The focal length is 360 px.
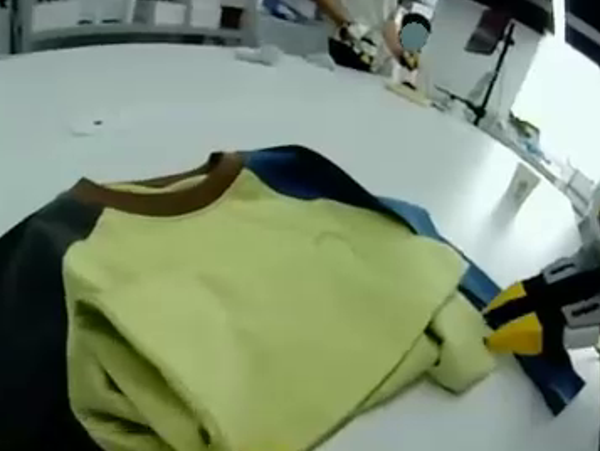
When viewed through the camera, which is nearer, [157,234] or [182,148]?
[157,234]

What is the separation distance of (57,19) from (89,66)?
4.696ft

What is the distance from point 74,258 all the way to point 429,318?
205 mm

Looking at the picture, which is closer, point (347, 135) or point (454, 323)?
point (454, 323)

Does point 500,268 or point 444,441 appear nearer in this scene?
point 444,441

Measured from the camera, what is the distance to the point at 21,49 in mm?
1538

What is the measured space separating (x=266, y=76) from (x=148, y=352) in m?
0.758

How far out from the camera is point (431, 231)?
0.327m

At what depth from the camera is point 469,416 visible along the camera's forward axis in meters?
0.183

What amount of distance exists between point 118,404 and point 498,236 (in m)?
0.497

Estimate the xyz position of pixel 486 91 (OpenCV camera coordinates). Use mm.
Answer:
(1180, -868, 1900)

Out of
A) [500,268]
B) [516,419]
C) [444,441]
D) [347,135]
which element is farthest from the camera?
[347,135]

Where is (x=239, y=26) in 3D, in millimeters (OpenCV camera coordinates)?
(-383, -1594, 2489)

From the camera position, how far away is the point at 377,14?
153.9 centimetres

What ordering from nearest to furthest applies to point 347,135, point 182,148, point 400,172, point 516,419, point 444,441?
point 444,441, point 516,419, point 182,148, point 400,172, point 347,135

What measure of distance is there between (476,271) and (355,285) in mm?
177

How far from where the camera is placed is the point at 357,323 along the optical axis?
0.635 ft

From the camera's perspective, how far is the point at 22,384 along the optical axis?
0.333ft

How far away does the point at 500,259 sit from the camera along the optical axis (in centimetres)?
39.0

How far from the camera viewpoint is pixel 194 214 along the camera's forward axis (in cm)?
24.1

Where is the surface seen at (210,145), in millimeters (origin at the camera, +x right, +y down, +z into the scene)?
(-88, -84, 355)

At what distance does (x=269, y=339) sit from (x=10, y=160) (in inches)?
10.94

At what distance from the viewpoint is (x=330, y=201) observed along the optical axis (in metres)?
0.310
